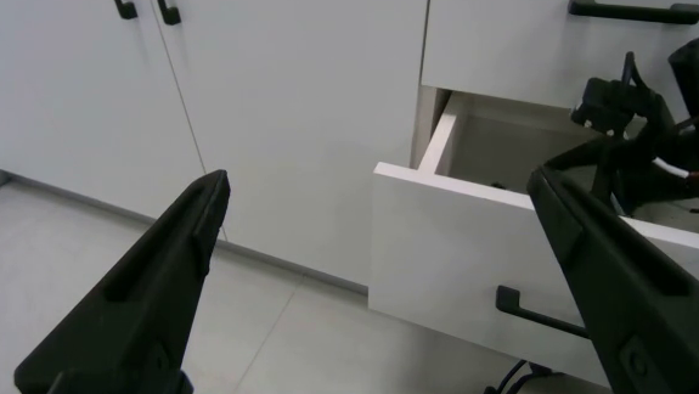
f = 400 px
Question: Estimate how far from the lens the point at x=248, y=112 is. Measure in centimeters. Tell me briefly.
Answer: The point at x=248, y=112 is at a depth of 59.7 cm.

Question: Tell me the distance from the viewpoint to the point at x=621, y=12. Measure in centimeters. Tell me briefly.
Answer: The point at x=621, y=12 sits 35.6 cm from the camera.

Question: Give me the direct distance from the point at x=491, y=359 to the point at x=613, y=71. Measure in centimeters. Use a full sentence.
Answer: The point at x=613, y=71 lies at a distance from the point at x=491, y=359 of about 54.6 cm.

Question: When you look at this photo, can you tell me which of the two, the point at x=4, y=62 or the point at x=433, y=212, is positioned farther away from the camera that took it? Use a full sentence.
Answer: When the point at x=4, y=62 and the point at x=433, y=212 are compared by camera distance, the farther is the point at x=4, y=62.

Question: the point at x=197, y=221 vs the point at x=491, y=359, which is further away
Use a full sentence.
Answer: Comparing the point at x=197, y=221 with the point at x=491, y=359, the object at greater depth is the point at x=491, y=359.

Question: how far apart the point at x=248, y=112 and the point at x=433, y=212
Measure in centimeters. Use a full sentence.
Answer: The direct distance between the point at x=248, y=112 and the point at x=433, y=212 works out to 36.1 cm.

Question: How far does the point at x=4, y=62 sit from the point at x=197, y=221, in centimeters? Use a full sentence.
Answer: The direct distance between the point at x=197, y=221 and the point at x=4, y=62 works out to 89.6 cm.

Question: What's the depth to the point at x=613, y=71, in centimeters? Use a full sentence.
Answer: The camera is separated from the point at x=613, y=71 by 40.1 cm.

